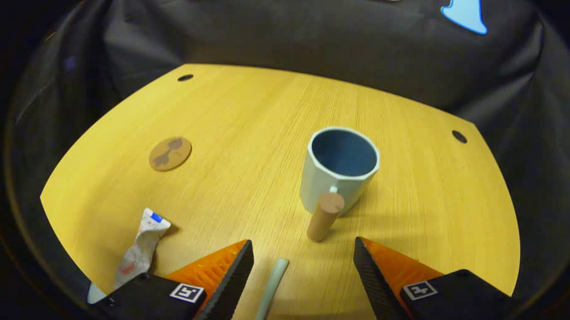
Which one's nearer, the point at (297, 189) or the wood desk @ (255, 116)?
The point at (297, 189).
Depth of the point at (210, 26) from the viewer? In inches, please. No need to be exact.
18 inches.
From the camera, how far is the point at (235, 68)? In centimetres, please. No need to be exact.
60 centimetres.
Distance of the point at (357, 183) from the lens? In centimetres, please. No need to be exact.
17 centimetres.
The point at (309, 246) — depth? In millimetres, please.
216 millimetres.
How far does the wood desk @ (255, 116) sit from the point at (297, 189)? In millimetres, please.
214 millimetres.
